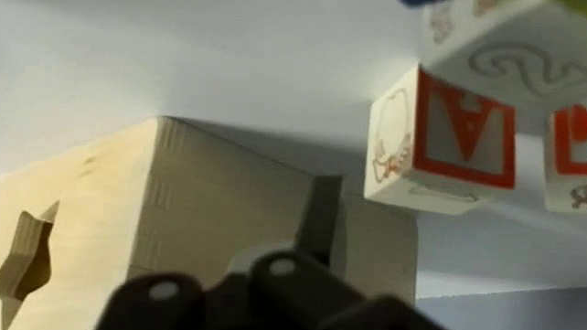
**Camera distance of the yellow-edged block at <561, 36>?
Options: 3 cm | 18 cm | 5 cm | 10 cm**
10 cm

**Camera distance of the surface at <452, 273>?
Options: 42 cm | 63 cm | 27 cm | 96 cm**
42 cm

**Camera distance of the surface at <280, 125>?
Options: 12 cm | 22 cm | 6 cm**
22 cm

**Camera distance of the surface at <27, 281>?
Options: 16 cm | 9 cm | 49 cm | 28 cm**
28 cm

**Camera distance of the surface at <511, 56>?
Options: 10 cm | 16 cm**
10 cm

**Camera distance of the surface at <198, 117>?
Options: 22 cm | 6 cm | 3 cm | 12 cm**
22 cm

**How far does the surface at <374, 209> lie from the point of view of this shot?
Options: 115 cm | 29 cm | 58 cm**
29 cm

**Please tell me the depth of the surface at <217, 121> as seen from the camera.
Options: 22 cm | 38 cm**
22 cm

